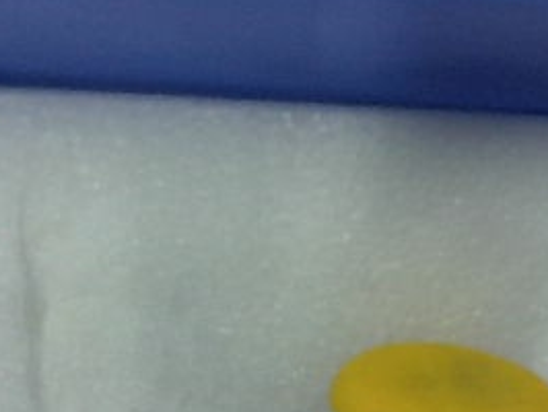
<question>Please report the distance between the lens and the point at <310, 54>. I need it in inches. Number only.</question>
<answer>6</answer>
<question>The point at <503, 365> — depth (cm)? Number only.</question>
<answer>16</answer>
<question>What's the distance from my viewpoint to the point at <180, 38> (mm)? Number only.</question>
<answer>145</answer>
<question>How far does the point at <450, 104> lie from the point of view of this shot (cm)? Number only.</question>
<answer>16</answer>
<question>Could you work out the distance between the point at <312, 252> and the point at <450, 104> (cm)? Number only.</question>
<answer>4</answer>
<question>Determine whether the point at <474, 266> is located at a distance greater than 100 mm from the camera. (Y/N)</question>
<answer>Y</answer>
